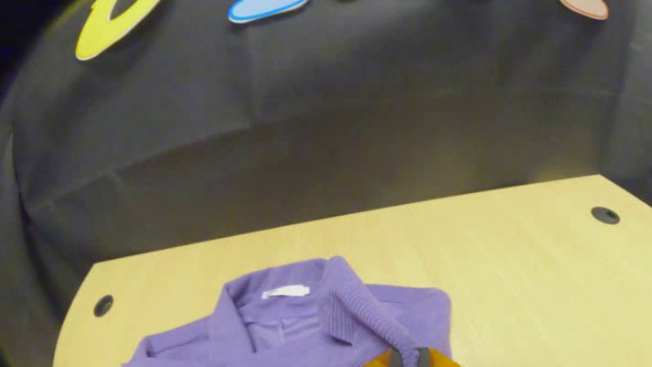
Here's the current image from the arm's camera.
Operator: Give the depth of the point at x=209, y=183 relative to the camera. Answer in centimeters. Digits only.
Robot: 46.6
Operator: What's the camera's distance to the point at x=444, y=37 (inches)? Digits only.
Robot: 14.0
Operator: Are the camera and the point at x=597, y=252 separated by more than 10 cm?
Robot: yes
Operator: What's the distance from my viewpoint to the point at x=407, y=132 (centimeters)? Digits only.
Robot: 42.5
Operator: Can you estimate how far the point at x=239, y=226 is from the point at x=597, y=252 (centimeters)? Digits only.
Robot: 54.6
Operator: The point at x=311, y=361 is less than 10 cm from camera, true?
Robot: no
